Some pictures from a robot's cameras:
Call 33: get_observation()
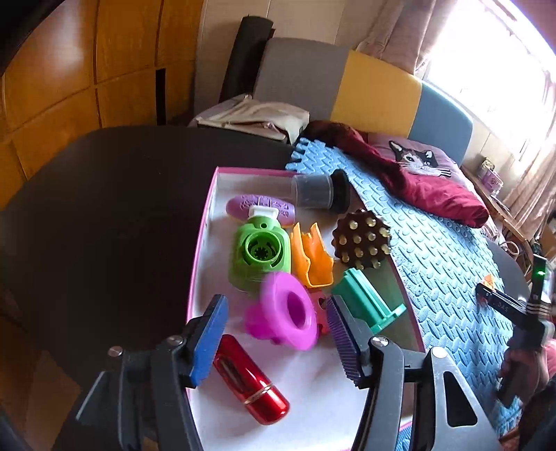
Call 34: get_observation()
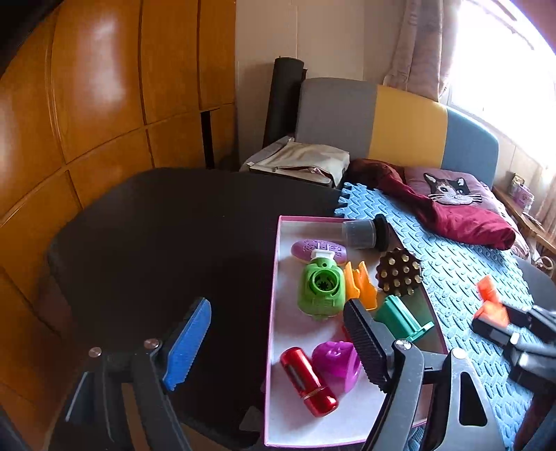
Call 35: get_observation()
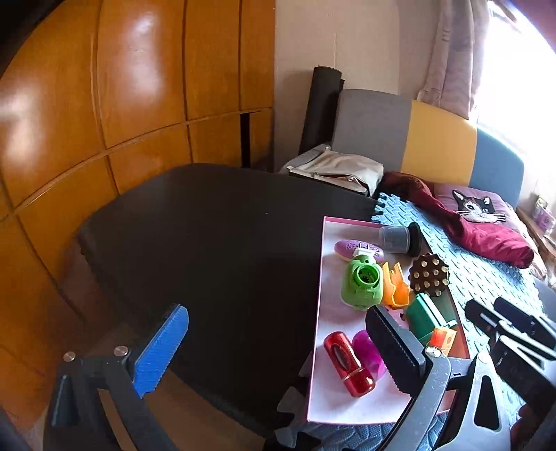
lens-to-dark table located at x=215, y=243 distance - 365 millimeters
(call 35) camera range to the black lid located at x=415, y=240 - 281 millimeters
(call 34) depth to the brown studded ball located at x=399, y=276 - 228 millimeters
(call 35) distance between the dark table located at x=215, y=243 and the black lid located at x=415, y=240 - 332 millimeters
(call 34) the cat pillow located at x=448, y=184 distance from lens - 641 millimeters
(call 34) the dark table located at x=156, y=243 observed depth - 352 millimeters
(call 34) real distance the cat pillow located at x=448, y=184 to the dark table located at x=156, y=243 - 1004 millimeters
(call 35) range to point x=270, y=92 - 1173 millimeters
